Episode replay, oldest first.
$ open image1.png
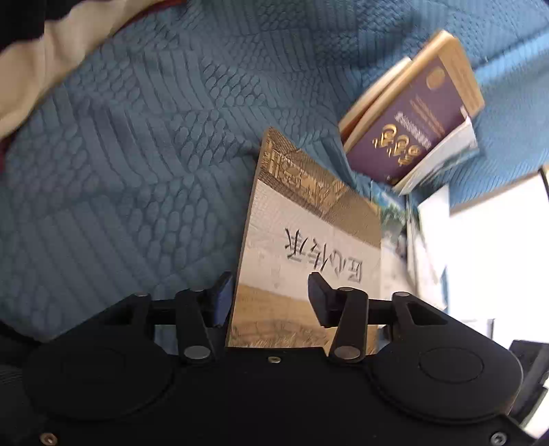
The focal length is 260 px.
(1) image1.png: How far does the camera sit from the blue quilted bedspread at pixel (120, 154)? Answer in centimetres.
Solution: 14.4 centimetres.
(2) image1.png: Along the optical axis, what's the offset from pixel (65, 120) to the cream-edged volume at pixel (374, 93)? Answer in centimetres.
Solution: 14.5 centimetres.
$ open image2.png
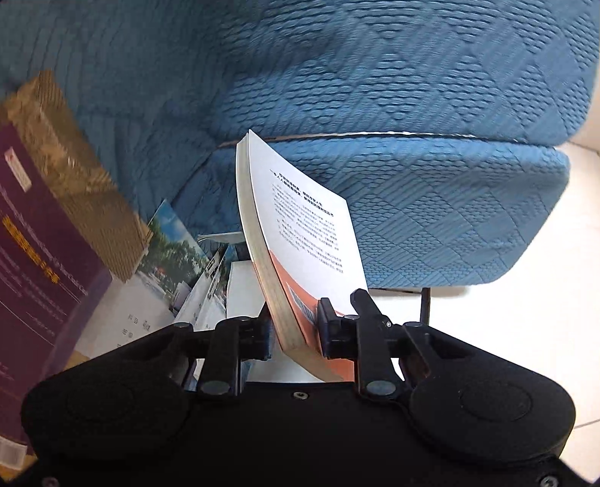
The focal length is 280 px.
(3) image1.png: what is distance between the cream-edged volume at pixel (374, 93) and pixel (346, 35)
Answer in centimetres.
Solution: 9.9 centimetres.
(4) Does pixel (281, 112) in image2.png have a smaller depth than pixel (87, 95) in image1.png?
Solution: Nope.
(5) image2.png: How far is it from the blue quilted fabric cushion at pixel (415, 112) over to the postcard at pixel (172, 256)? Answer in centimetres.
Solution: 33.3 centimetres.
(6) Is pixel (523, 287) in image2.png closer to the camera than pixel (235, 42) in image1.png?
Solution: Nope.
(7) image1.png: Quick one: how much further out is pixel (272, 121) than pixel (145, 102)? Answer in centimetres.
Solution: 8.1 centimetres.
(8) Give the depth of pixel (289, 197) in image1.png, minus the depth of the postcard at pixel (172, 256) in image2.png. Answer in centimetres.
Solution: -10.1 centimetres.
